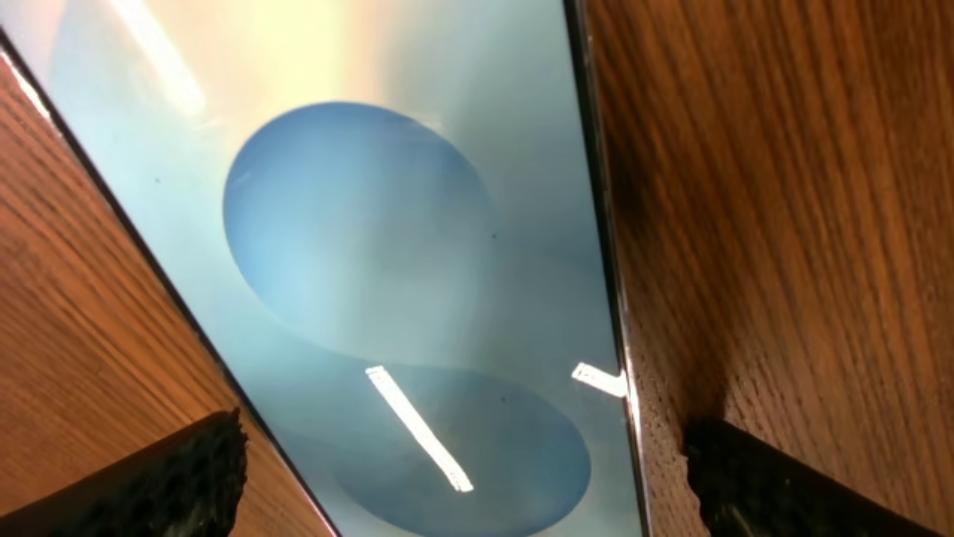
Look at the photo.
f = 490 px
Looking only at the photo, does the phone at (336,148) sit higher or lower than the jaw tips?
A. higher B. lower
A

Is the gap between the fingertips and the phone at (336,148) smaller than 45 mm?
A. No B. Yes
A

